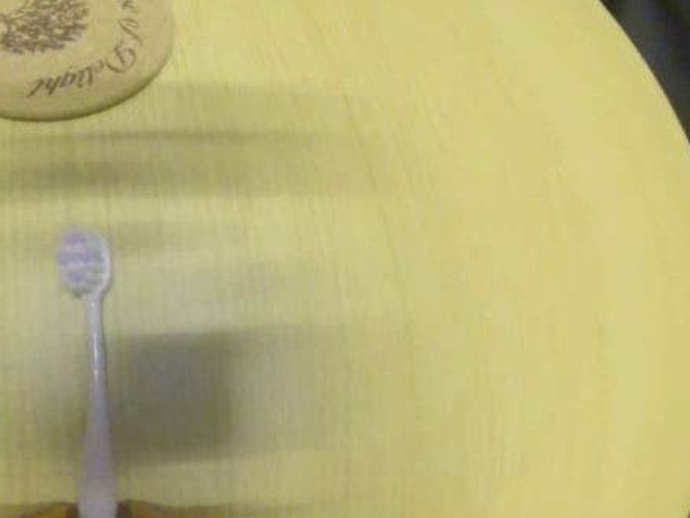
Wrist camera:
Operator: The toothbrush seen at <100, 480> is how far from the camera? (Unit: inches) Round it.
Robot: Close to 5 in.
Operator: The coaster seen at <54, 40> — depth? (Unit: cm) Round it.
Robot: Depth: 16 cm.
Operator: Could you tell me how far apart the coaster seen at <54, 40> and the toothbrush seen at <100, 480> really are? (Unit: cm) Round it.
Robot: ~18 cm
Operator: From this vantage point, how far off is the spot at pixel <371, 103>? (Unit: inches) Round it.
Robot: About 8 in from the camera.
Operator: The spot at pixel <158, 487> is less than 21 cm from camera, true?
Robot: Yep.
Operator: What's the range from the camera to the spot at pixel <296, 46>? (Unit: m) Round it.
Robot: About 0.21 m from the camera.
